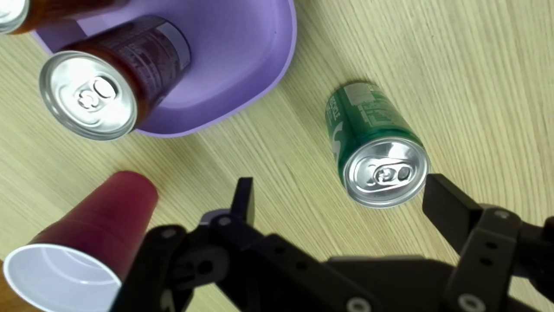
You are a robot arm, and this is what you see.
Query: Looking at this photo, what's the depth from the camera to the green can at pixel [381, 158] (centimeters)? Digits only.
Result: 19.4
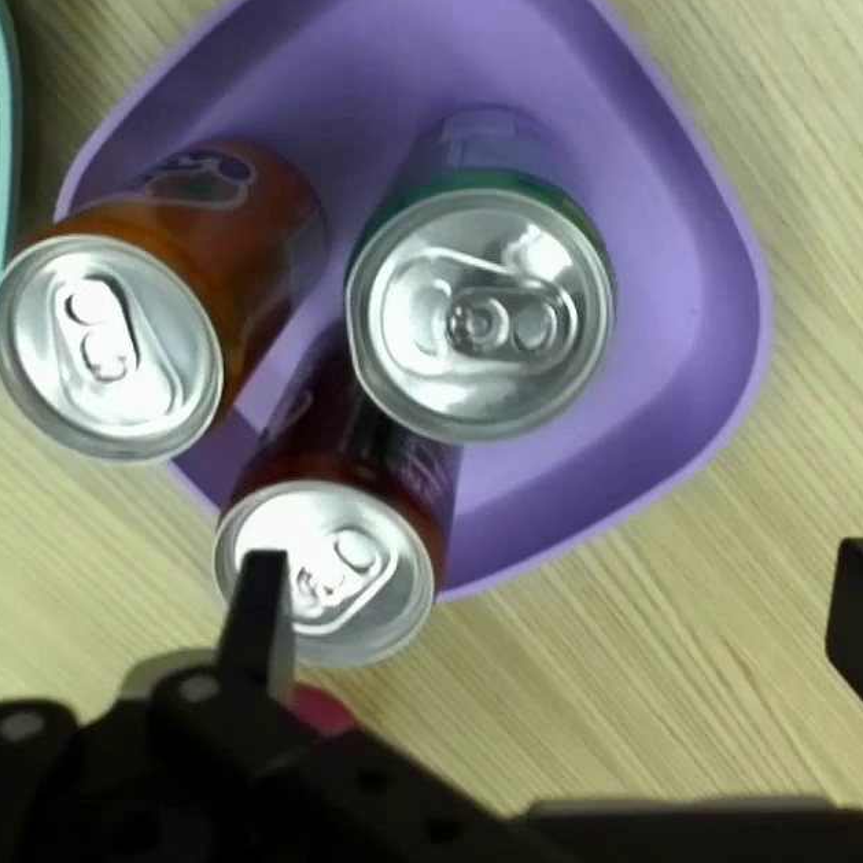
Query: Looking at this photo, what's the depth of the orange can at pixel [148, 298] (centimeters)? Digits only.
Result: 21.0
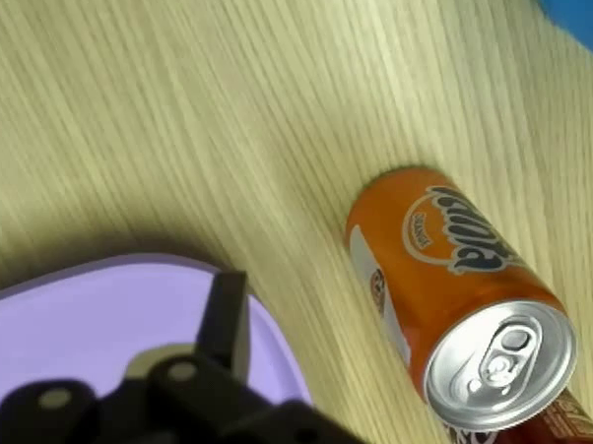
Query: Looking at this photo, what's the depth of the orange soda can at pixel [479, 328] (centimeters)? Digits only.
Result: 23.0
